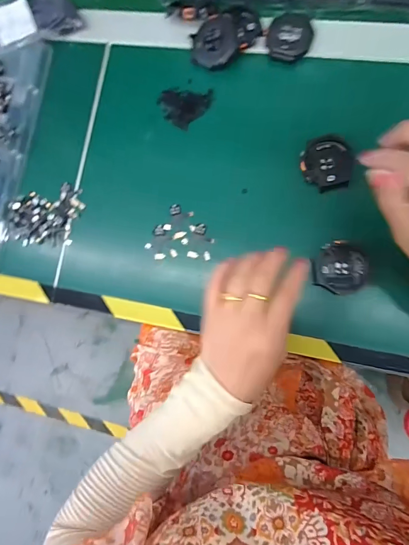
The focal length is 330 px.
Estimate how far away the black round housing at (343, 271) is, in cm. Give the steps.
Edge pixels: (311, 268), (369, 268)
Real span ≈ 5.4 cm
Apparent span = 369 − 311 = 58 px
Depth = focal length × real span ÷ apparent span = 330 × 5.4 ÷ 58 = 30.7 cm
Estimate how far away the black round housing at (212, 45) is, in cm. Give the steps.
Edge pixels: (215, 15), (214, 70)
Real span ≈ 5.8 cm
Apparent span = √((215 − 214)² + (70 − 15)²) = 55 px
Depth = focal length × real span ÷ apparent span = 330 × 5.8 ÷ 55 = 34.8 cm
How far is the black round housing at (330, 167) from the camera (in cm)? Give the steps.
Edge pixels: (325, 135), (325, 192)
Real span ≈ 5.6 cm
Apparent span = 192 − 135 = 57 px
Depth = focal length × real span ÷ apparent span = 330 × 5.6 ÷ 57 = 32.4 cm
